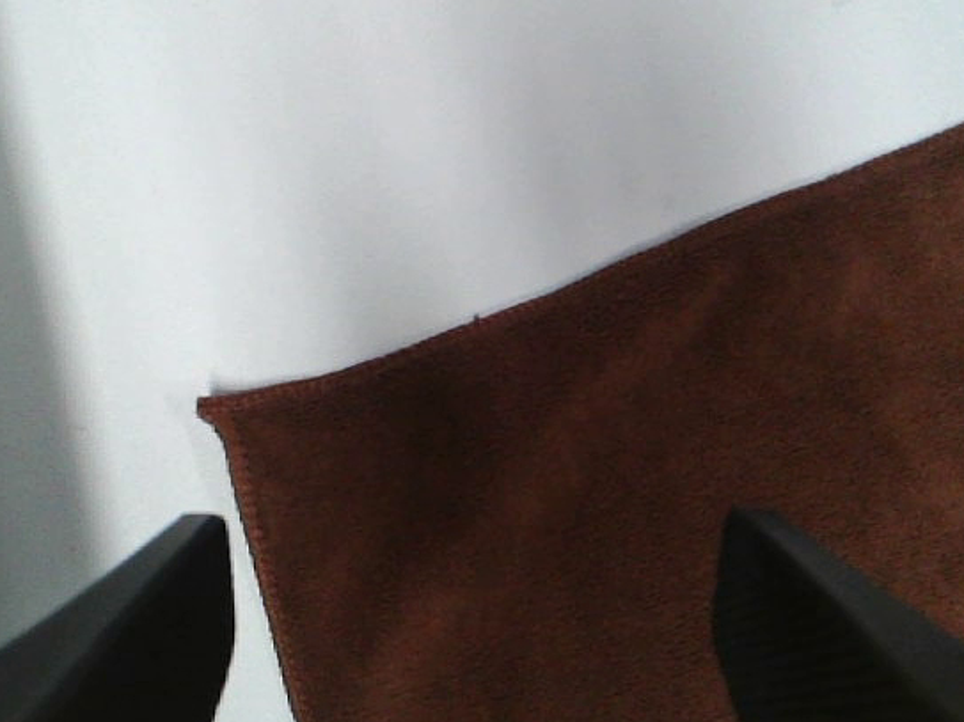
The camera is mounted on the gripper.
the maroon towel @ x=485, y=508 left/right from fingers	0.5cm to the right
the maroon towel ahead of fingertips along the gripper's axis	9.3cm
